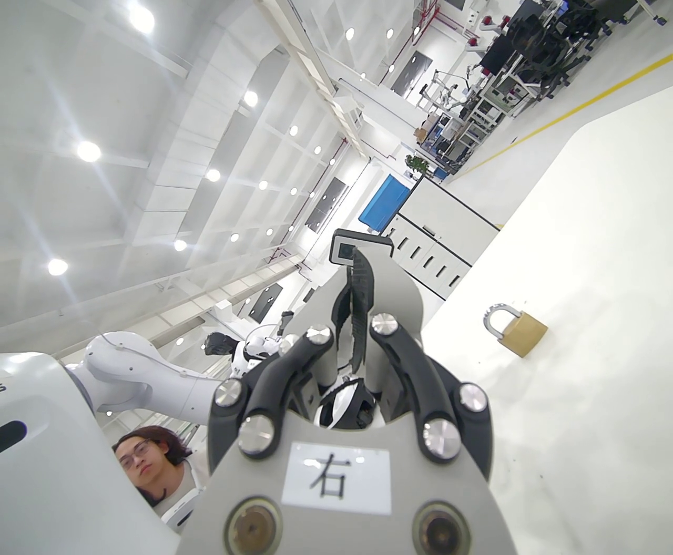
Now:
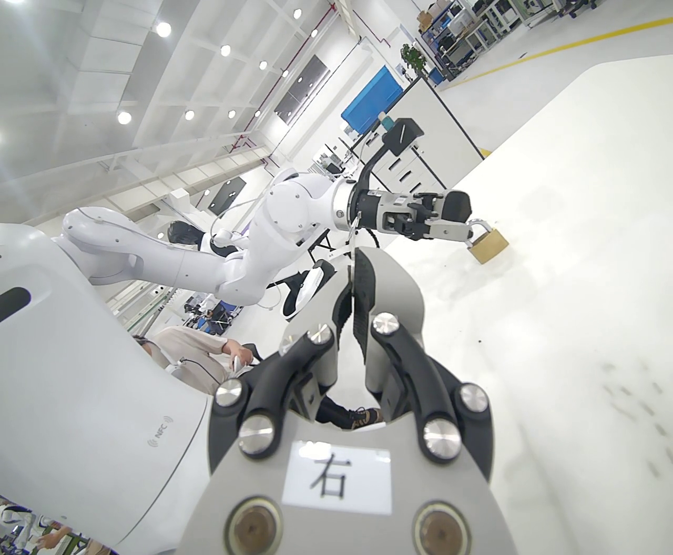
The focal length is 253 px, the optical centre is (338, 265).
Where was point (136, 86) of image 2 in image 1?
[191, 220]
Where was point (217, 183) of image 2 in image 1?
[257, 291]
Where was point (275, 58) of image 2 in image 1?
[303, 184]
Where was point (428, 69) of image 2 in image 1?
[432, 170]
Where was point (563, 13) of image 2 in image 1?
[541, 98]
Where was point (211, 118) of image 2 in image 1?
[252, 237]
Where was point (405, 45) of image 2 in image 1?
[407, 156]
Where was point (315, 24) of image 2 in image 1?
[332, 155]
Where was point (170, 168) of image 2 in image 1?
[217, 283]
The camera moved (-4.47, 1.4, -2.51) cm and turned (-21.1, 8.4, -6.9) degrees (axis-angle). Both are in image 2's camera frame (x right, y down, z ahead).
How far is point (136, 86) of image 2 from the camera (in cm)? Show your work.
Match in image 1: (191, 220)
Lens distortion: too large to triangulate
Depth ~ 305.4 cm
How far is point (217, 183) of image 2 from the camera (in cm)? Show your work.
Match in image 1: (257, 291)
Lens distortion: small
Without the rotation = (257, 291) rotated by (21.1, -8.4, 6.9) degrees = (212, 181)
Shift in x = 212 - 217 = -5 px, too small to triangulate
Depth ~ 543.5 cm
